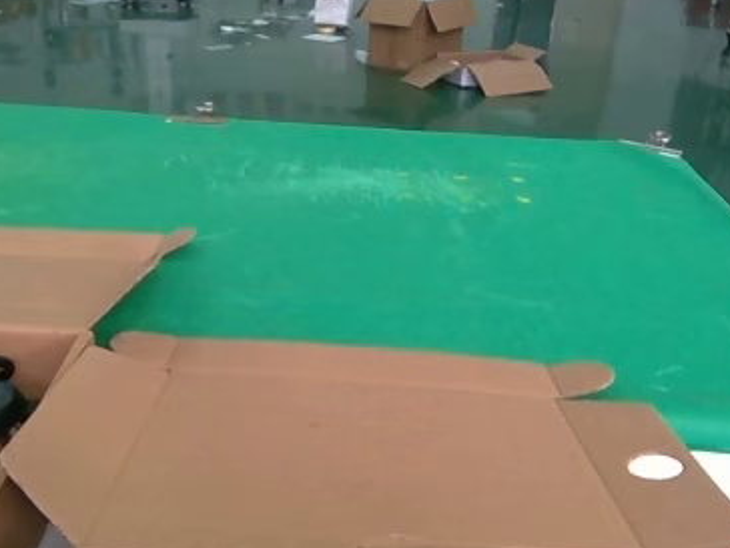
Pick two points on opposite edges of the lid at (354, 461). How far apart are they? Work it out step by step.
Actual span ≈ 31.4 cm
Edges: (16, 438), (714, 486)
Span in the image = √((714 - 16)² + (486 - 438)²) = 700 px
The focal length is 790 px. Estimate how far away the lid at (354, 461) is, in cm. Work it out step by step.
Depth = focal length × actual span / span in the image = 790 × 31.4 / 700 = 35.4 cm
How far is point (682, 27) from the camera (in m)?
4.744
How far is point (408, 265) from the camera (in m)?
0.618
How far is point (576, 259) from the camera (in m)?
0.633
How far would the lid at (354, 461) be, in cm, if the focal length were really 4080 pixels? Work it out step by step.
Depth = focal length × actual span / span in the image = 4080 × 31.4 / 700 = 183.0 cm
